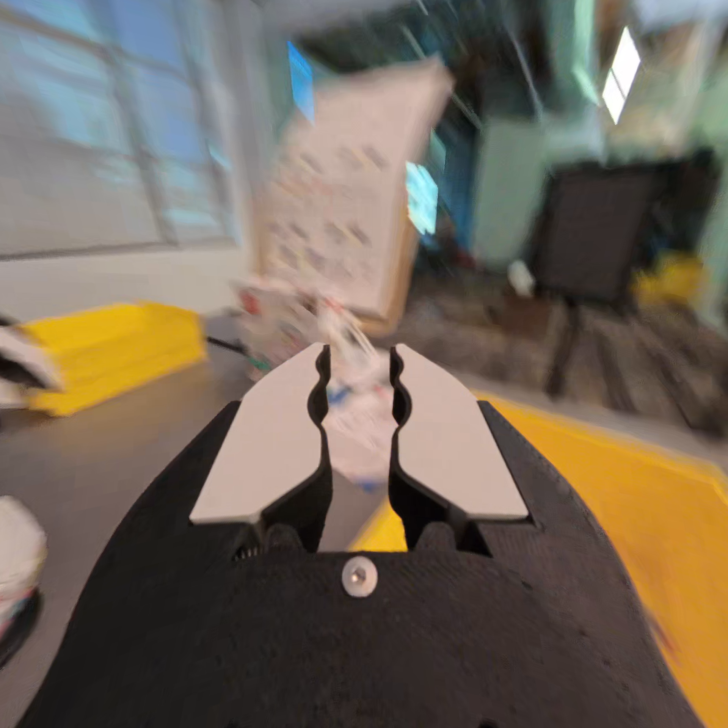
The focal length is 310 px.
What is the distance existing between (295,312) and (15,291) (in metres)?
2.85

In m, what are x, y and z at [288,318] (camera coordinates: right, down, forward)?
(-0.118, -0.071, 0.477)

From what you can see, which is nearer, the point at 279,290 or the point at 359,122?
the point at 279,290

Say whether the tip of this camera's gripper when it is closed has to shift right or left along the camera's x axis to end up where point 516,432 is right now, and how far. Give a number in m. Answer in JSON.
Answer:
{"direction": "right", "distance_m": 0.043}

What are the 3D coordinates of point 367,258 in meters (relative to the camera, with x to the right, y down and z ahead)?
(0.007, -0.174, 0.504)

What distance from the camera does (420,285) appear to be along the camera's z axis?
482.1cm

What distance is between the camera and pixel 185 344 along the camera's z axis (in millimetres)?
639

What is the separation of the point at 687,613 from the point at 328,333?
44.0 centimetres

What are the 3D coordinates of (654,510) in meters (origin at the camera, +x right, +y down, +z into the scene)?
(0.273, 0.138, 0.287)

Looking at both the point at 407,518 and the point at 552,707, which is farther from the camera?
the point at 407,518

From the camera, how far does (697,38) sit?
3059 mm

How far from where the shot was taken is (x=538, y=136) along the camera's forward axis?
14.053ft

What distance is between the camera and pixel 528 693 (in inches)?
1.53

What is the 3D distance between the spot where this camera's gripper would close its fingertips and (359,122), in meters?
0.57

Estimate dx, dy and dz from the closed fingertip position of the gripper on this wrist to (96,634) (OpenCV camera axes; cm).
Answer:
(-4.0, 4.9, -9.8)

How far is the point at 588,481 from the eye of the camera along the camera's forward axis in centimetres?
31.5

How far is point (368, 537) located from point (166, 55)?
13.178 feet

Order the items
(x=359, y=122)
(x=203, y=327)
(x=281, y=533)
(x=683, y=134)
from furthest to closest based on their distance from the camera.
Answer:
(x=683, y=134)
(x=203, y=327)
(x=359, y=122)
(x=281, y=533)

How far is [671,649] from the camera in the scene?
23.2 centimetres

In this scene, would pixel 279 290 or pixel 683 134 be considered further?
pixel 683 134

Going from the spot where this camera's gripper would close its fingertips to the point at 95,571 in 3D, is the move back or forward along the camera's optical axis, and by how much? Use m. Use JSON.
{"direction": "back", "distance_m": 0.090}

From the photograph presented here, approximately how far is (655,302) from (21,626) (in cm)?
559.7

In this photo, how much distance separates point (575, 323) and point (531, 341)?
7.272 feet

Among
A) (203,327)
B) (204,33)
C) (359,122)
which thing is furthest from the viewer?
(204,33)

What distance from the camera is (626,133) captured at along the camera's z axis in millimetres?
3721

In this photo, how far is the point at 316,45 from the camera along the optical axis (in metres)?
3.10

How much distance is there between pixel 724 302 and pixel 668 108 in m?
2.26
